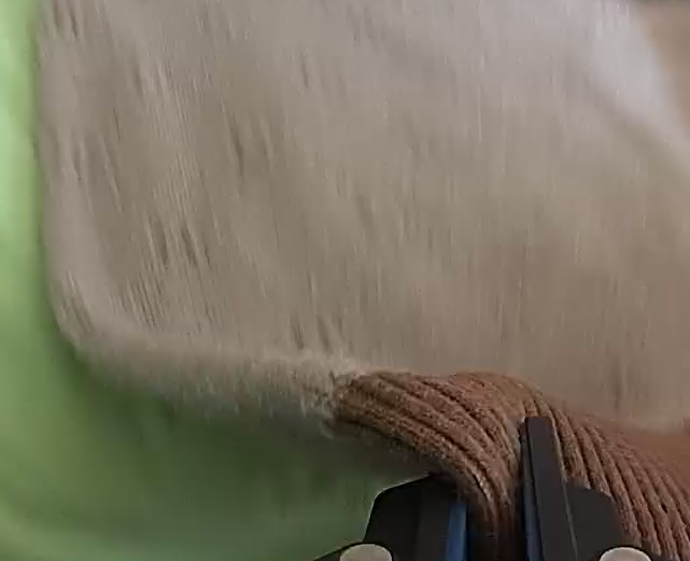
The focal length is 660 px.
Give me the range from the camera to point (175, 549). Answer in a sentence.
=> Measured from the camera, point (175, 549) is 174 millimeters away.
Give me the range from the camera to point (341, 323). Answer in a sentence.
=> Measured from the camera, point (341, 323) is 200 millimeters away.
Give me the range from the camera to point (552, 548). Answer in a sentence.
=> Measured from the camera, point (552, 548) is 79 millimeters away.
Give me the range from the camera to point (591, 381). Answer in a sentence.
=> Measured from the camera, point (591, 381) is 208 millimeters away.
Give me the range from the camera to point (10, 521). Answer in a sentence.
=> Measured from the camera, point (10, 521) is 161 millimeters away.
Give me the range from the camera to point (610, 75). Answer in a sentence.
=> Measured from the camera, point (610, 75) is 317 millimeters away.
